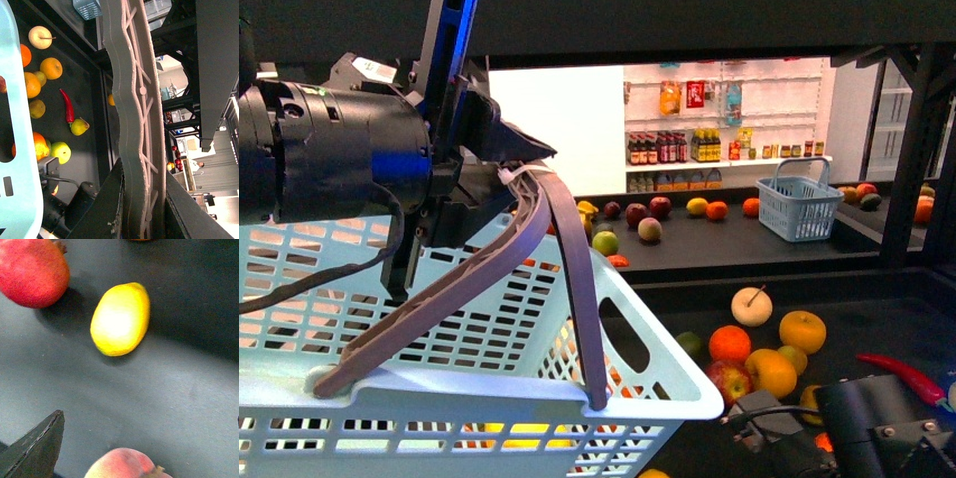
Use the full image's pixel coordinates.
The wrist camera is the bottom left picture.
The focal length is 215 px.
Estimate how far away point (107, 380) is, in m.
0.23
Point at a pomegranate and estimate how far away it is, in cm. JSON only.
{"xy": [27, 271], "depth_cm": 21.0}
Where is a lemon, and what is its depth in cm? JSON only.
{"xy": [119, 319], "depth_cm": 20.2}
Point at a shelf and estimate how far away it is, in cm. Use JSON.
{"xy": [218, 373], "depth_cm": 21.8}
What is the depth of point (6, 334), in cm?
27.1
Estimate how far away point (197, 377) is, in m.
0.22
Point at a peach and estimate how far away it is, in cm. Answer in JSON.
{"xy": [129, 475], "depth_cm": 15.4}
